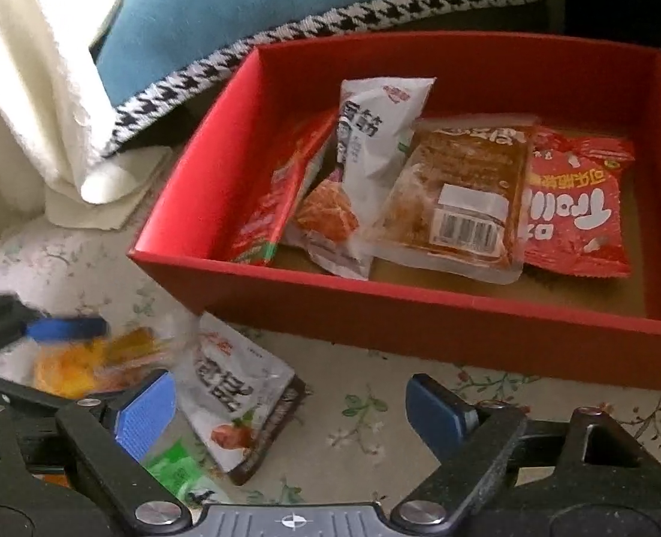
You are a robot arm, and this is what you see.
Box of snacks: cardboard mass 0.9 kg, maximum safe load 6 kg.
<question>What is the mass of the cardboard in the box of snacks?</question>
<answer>The cardboard has a mass of 0.9 kg.</answer>
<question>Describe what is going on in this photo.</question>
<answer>An open box holds several packaged snacks, and a few more packets lie outside it on a light surface. Fabric is bunched up behind and beside the box. The dark jaws of a gripper reach in from the bottom of the picture, and part of another dark device with a blue tip shows at the left.</answer>
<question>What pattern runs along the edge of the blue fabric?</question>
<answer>It has a black and white houndstooth pattern.</answer>
<question>Next, the distance between point x=261, y=64 and the red box @ x=462, y=315. I need it in cm. Digits only.</question>
<answer>23.7</answer>
<question>Let me check the distance from point x=291, y=69 to point x=185, y=249. I need it in cm. Digits only.</question>
<answer>15.4</answer>
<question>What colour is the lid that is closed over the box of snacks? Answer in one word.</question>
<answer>Lidless</answer>
<question>Say which is nearer to the lens: point x=455, y=232 or point x=261, y=64.</question>
<answer>point x=455, y=232</answer>
